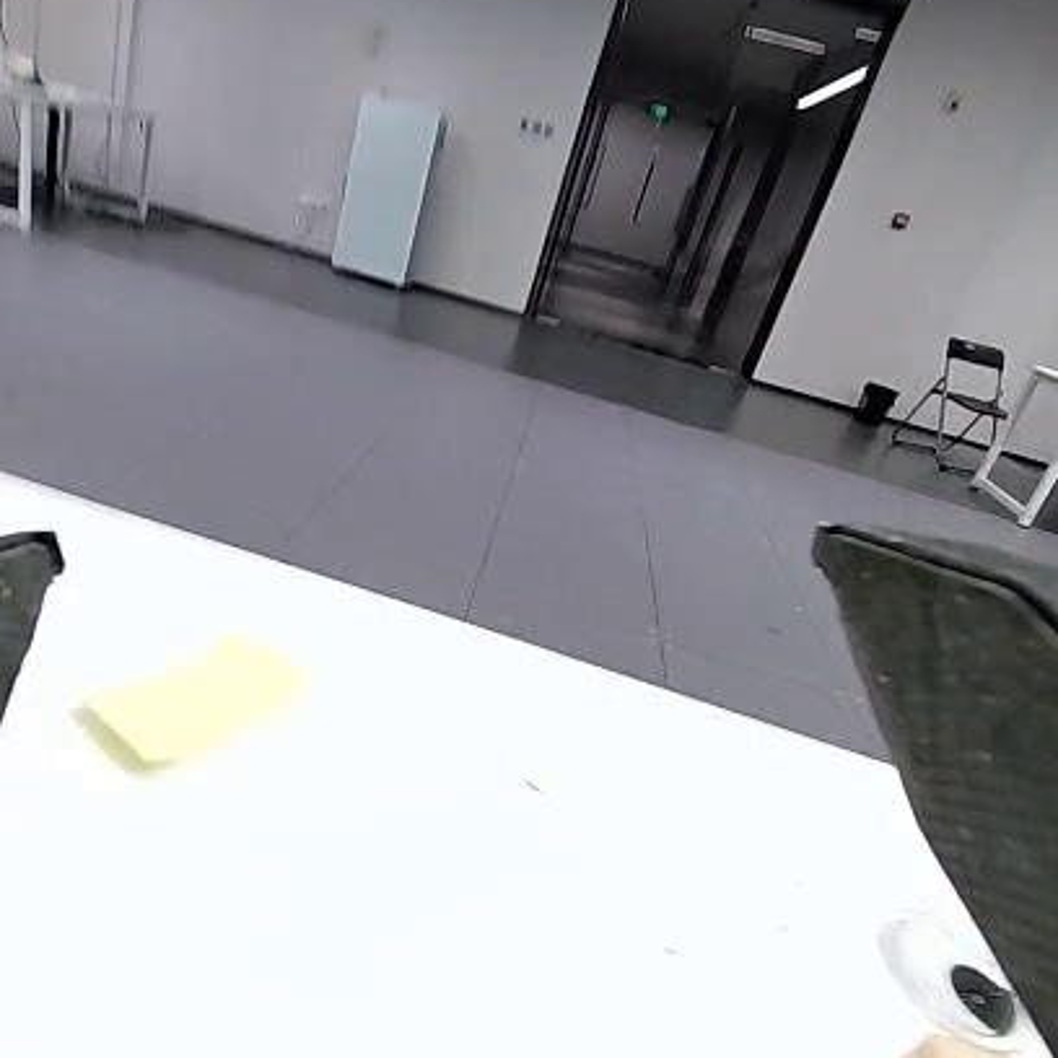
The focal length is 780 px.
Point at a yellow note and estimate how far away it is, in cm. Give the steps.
Position in the image: (193, 696)
Endpoints: (99, 742), (294, 664)
Apparent span = √((294 − 99)² + (742 − 664)²) = 210 px
Actual span ≈ 9.5 cm
Distance = focal length × actual span ÷ apparent span = 780 × 9.5 ÷ 210 = 35.3 cm
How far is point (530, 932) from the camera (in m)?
0.287
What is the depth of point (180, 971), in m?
0.240
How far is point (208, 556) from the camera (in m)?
0.461
